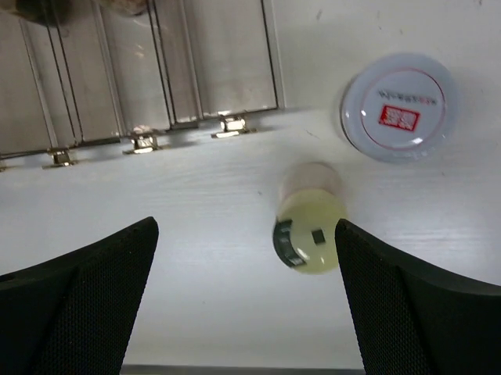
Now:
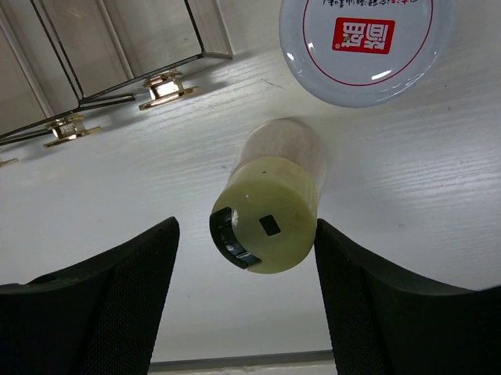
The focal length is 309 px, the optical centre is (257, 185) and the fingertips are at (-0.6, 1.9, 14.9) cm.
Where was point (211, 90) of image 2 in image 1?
[263, 131]
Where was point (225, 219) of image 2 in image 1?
[285, 228]
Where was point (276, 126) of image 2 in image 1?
[313, 167]
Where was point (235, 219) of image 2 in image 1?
[293, 229]
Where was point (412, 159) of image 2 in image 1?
[411, 209]
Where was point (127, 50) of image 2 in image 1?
[200, 88]
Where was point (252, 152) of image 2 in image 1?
[298, 184]
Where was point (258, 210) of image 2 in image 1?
[312, 225]
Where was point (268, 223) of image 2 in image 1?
[317, 235]
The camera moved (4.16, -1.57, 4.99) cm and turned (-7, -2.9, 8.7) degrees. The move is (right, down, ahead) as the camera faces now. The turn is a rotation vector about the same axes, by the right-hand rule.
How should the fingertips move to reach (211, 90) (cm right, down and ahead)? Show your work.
Match in image 1: (263, 131)
Lens distortion: small
Corrected for the turn = (263, 131) rotated by (7, 2.9, -8.7) degrees = (268, 90)
Shift in x = 268 - 211 = 57 px
Pixels from centre = 268 - 257 = 11 px
Depth = (focal length · move right - pixels from centre · move ahead) / shift = (309 · 4.16 - 11 · 4.99) / 57 = (1285.44 - 54.89) / 57 = 1230.55 / 57 = 21.6 cm
Right of the camera = (x - centre x) · depth / focal length = (211 - 257) · 21.6 / 309 = -3.2 cm
Down from the camera = (y - centre y) · depth / focal length = (90 - 185) · 21.6 / 309 = -6.6 cm
From the fingertips = (right, down, depth) - fingertips = (-3.2, -6.6, 21.6) - (-0.6, 1.9, 14.9) = (-2.6, -8.5, 6.7) cm
If I closed now, would that point be between the fingertips? no
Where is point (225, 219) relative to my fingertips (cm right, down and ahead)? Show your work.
Match in image 1: (285, 228)
Lens distortion: small
Corrected for the turn = (285, 228) rotated by (7, 2.9, -8.7) degrees = (304, 184)
Shift in x = 304 - 225 = 79 px
Pixels from centre = 304 - 257 = 47 px
Depth = (focal length · move right - pixels from centre · move ahead) / shift = (309 · 4.16 - 47 · 4.99) / 79 = (1285.44 - 234.53) / 79 = 1050.91 / 79 = 13.3 cm
Right of the camera = (x - centre x) · depth / focal length = (225 - 257) · 13.3 / 309 = -1.4 cm
Down from the camera = (y - centre y) · depth / focal length = (219 - 185) · 13.3 / 309 = 1.5 cm
From the fingertips = (right, down, depth) - fingertips = (-1.4, 1.5, 13.3) - (-0.6, 1.9, 14.9) = (-0.8, -0.4, -1.6) cm
If I closed now, would that point be between the fingertips? maybe
